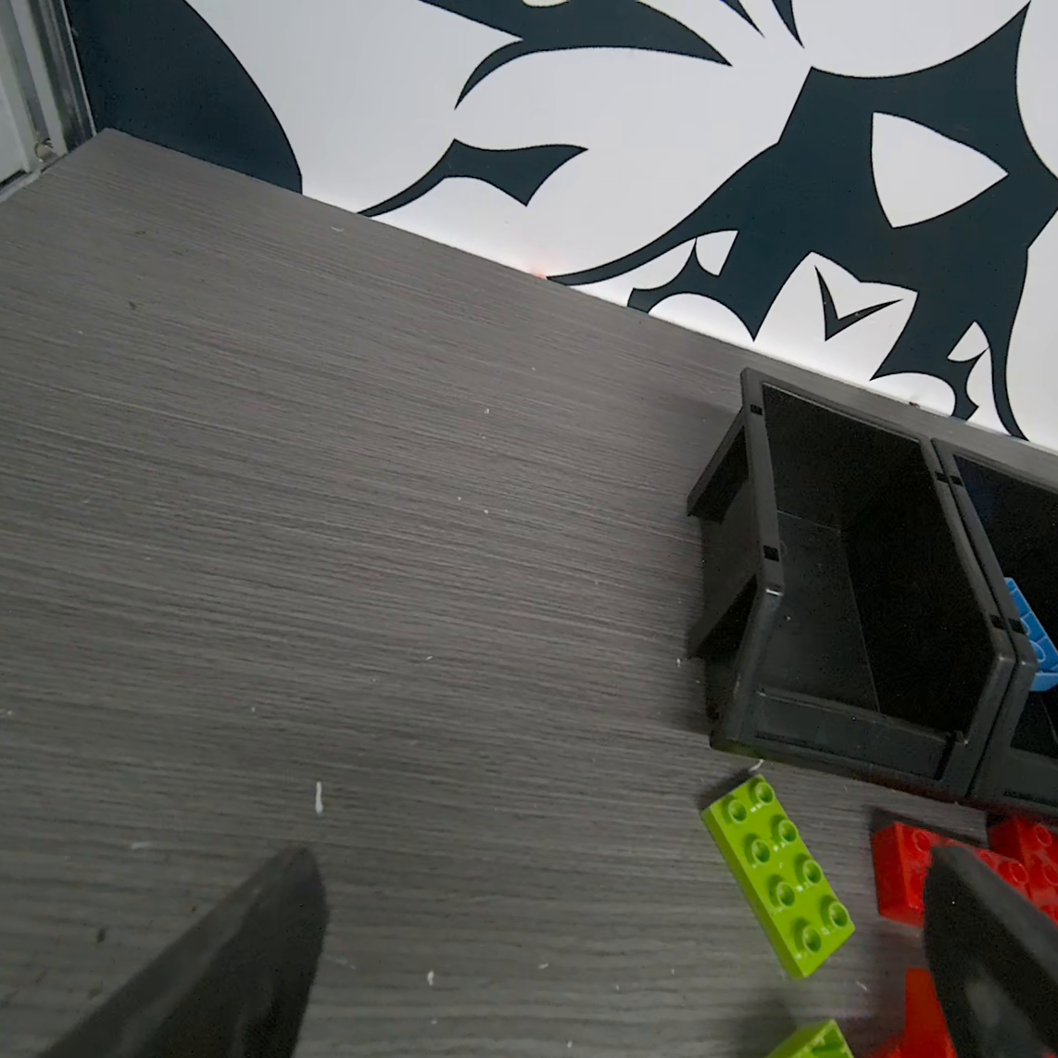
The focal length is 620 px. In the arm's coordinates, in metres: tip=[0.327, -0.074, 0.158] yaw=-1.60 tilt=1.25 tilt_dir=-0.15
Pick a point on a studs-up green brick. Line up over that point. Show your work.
Studs-up green brick: pixel (806, 920)
Going straight down, the gripper lands at: (458, 1037)
Gap right in the image ≈ 0.126 m
Gap up in the image ≈ 0.036 m
Image right, in the arm's axes = (cos(yaw), sin(yaw)) = (cos(-1.60), sin(-1.60)) = (-0.029, -1.000)
Image up, in the arm's axes = (-sin(yaw), cos(yaw)) = (1.000, -0.029)
Move = gap right × image right + gap up × image up = 0.126 × (-0.029, -1.000) + 0.036 × (1.000, -0.029) = (0.032, -0.127) m
Goal = tip + move = (0.327, -0.074) + (0.032, -0.127) = (0.359, -0.201) m
Length of the move = √(0.032² + (-0.127)²) = 0.131 m
Lined up before moving (within 0.02 m)? 0.131 ≥ 0.02, so no
